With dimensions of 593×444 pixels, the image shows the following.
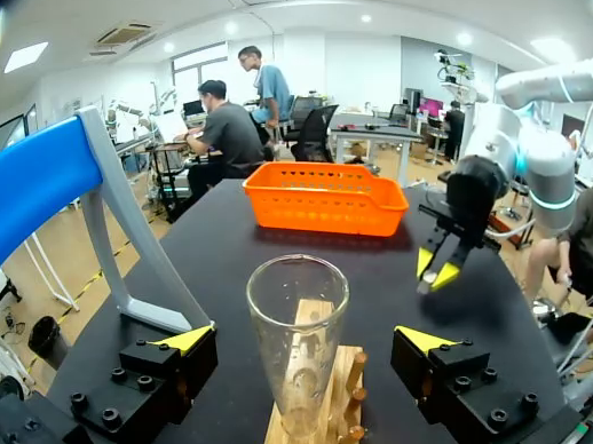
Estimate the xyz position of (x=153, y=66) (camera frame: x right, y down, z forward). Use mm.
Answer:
(-3495, -3905, 4312)

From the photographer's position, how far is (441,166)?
11.876 ft

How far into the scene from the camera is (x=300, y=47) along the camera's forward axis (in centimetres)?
408.6

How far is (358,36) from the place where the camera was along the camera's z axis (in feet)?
12.557

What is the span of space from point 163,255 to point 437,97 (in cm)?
575.7

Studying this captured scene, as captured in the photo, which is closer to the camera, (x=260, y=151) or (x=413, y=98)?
(x=260, y=151)

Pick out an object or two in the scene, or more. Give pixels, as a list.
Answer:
- clear test tube [297, 339]

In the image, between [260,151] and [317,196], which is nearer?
[317,196]

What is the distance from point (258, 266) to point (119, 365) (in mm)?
259

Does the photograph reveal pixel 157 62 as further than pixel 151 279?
Yes

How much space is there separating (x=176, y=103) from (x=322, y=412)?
3.460 m

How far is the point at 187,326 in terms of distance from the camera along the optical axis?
25.4 cm

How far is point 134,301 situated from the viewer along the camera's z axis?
0.282 meters

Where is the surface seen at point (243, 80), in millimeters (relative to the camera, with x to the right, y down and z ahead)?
(-1190, -3175, 4681)

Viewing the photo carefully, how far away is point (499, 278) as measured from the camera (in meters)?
0.309

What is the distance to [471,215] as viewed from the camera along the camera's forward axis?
0.260 m

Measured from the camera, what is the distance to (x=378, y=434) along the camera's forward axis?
15.0 cm

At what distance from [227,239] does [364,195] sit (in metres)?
0.256
